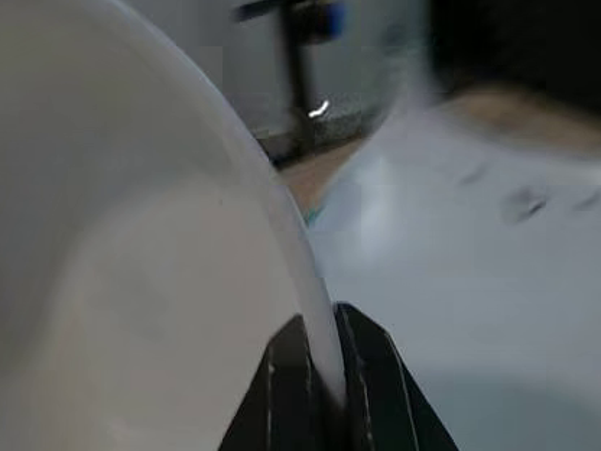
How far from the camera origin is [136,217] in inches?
5.05

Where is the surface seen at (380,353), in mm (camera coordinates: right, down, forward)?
(11, 17, 81)

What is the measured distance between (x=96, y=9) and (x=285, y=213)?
37 millimetres

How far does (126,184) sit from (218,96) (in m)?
0.055

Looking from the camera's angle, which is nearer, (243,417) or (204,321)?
(243,417)

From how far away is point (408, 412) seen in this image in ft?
0.238

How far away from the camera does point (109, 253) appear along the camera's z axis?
0.137 metres

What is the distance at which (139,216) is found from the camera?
0.128m

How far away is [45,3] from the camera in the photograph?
0.295 ft

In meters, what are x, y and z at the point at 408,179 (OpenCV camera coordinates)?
(0.058, -0.024, 0.330)

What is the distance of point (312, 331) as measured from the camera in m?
0.080

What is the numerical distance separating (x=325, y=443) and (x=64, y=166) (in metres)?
0.086

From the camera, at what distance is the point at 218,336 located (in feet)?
0.398

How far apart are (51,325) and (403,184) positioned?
218mm

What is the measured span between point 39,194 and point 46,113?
0.025m

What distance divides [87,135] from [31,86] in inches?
0.54

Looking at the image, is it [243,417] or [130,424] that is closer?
[243,417]

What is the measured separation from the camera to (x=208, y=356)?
125 millimetres

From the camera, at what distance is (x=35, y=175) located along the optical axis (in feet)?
0.441

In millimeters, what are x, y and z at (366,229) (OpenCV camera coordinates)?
(34, 2, 315)
